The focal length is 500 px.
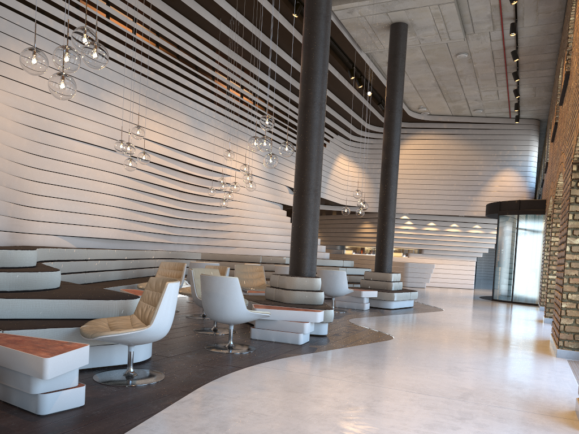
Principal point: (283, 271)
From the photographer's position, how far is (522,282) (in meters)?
13.3

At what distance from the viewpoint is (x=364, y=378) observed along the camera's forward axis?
165 inches

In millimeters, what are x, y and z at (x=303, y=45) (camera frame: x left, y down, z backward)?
(-272, -3033, -6704)

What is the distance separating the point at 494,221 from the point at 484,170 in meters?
2.06

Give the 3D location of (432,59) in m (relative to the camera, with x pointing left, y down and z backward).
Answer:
(-3.78, -5.39, -12.67)

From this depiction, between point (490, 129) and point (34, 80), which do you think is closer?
point (34, 80)

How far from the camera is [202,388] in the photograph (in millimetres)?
3616

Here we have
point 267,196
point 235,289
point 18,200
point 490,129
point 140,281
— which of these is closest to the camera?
point 235,289

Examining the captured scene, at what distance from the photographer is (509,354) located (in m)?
5.74

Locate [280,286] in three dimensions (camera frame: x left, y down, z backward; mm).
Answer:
(48, 215, -6730)

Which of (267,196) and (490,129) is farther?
(490,129)

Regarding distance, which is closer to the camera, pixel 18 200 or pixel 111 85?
pixel 18 200

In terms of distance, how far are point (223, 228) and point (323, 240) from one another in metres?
10.7

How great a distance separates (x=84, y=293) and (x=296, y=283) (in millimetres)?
2862

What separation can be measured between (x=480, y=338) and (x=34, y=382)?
5.68 metres

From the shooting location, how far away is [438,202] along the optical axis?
1804 centimetres

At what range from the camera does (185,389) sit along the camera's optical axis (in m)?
3.59

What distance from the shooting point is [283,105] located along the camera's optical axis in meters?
13.7

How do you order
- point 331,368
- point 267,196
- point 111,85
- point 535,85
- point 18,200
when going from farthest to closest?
point 535,85 → point 267,196 → point 111,85 → point 18,200 → point 331,368

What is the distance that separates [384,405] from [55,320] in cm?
262

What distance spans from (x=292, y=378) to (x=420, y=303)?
329 inches

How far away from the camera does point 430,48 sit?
12069mm

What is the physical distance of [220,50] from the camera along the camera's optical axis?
10.6m
